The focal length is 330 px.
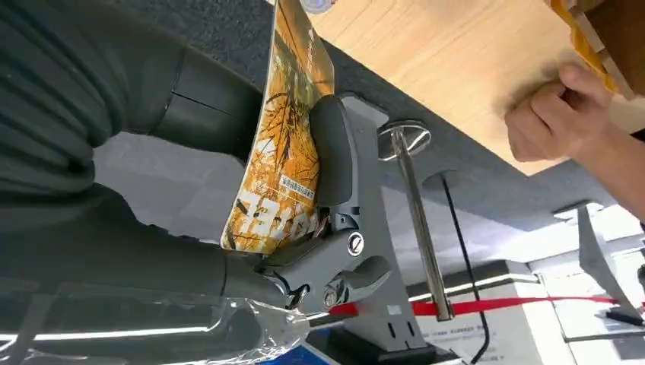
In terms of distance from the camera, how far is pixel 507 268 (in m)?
5.057

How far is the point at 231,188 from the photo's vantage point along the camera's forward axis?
2.168 meters

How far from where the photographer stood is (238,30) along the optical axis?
1.206 m

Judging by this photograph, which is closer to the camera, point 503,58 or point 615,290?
point 503,58

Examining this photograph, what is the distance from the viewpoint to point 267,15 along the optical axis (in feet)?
3.838

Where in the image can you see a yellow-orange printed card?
(285, 151)

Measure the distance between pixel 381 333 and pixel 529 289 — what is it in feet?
16.773

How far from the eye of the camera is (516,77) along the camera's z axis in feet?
1.081

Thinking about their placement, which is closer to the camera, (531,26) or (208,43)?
(531,26)

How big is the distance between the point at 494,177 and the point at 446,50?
8.013 ft

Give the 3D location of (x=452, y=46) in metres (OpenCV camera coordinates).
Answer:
(0.113, -0.121, 0.286)

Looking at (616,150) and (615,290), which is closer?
(616,150)

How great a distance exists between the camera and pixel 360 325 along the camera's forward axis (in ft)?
3.490

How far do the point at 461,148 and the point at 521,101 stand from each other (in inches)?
69.42

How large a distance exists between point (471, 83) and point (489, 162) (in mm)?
2118

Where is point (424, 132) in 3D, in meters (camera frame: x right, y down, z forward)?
(0.543, -0.278, 1.755)

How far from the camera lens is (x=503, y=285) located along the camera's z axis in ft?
16.589

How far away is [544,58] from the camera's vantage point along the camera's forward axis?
31.1 centimetres
